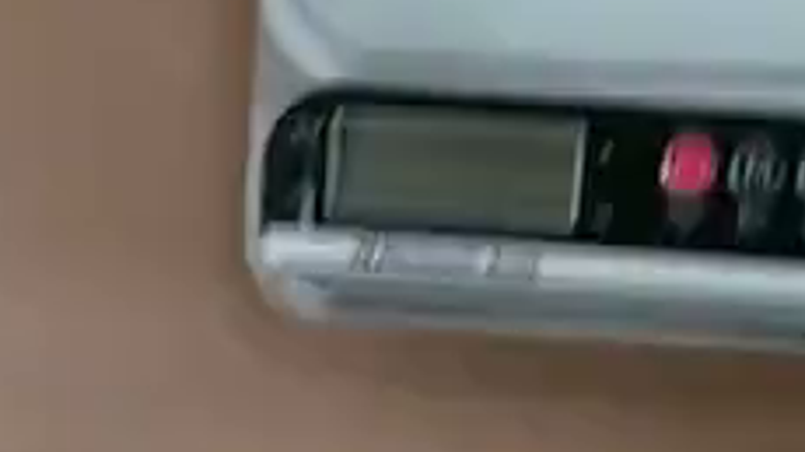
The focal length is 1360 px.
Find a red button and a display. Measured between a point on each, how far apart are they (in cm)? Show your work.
Red button: at (694, 162), depth: about 29.1 cm
Display: at (407, 169), depth: about 29.6 cm
Gap across the image: about 6.1 cm
Depth gap = 29.6 - 29.1 = 0.5 cm
Total distance = sqrt(gap across the image^2 + depth gap^2) = sqrt(6.1^2 + 0.5^2) = 6.1 cm
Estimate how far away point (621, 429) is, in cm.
32.1
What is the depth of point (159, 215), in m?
0.321
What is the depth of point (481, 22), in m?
0.275
